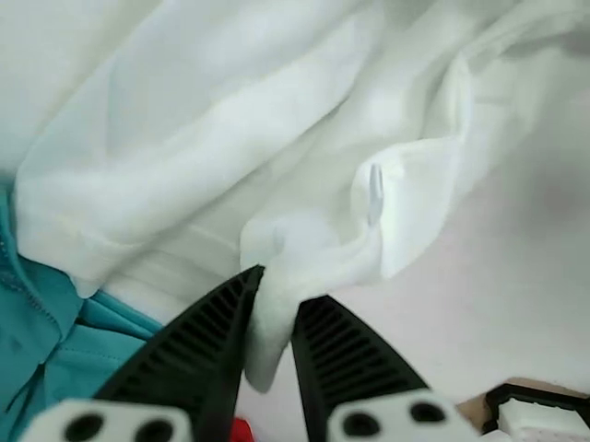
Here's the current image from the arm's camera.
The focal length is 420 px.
The Euclidean distance from the white shirt at pixel (276,183) to the teal shirt at pixel (55,341) measures 11.6 centimeters.
Between the white shirt at pixel (276,183) and the point at (336,419), the nearer to the camera turns out to be the point at (336,419).
The teal shirt at pixel (55,341) has a depth from the camera of 17.9 centimeters.
